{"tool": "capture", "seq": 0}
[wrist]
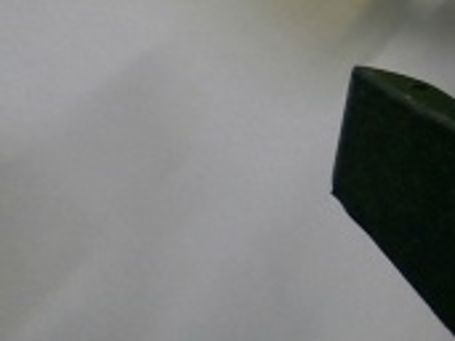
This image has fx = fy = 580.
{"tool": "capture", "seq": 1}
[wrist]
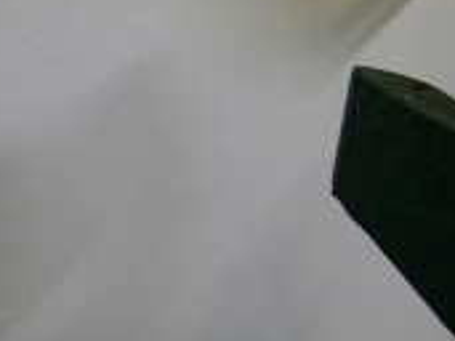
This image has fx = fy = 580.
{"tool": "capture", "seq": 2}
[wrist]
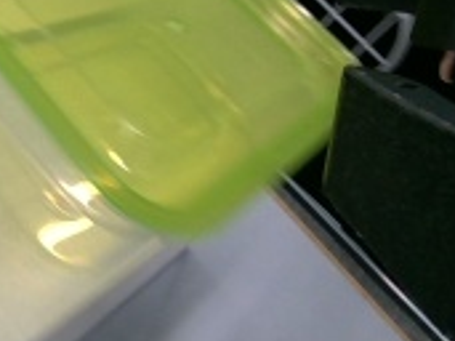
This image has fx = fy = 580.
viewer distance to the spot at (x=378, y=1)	263 mm.
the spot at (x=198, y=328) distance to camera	444 mm.
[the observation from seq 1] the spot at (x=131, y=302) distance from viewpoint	130 mm.
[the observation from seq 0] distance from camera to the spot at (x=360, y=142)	106 mm.
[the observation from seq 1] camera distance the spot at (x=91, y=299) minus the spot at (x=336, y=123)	-56 mm.
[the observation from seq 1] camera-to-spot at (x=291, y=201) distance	162 mm.
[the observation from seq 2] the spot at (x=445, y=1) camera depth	240 mm.
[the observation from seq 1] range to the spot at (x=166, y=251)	138 mm.
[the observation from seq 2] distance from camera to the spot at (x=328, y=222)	615 mm.
